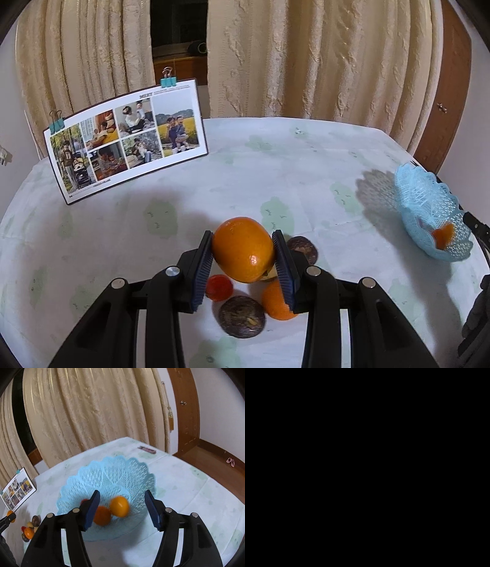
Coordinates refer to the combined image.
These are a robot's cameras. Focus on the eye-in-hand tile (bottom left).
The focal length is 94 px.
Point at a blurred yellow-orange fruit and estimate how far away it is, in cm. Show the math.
Position in the image: (119, 506)
Edge pixels: (108, 506), (129, 506)
Size in the image = 129 - 108 = 21 px
Real size: about 3.6 cm
Depth = focal length * real size / size in the image = 94 * 3.6 / 21 = 16.1 cm
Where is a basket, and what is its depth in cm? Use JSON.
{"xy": [107, 475], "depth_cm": 26.3}
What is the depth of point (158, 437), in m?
0.83
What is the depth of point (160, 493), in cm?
19.2
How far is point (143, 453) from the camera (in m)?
0.35
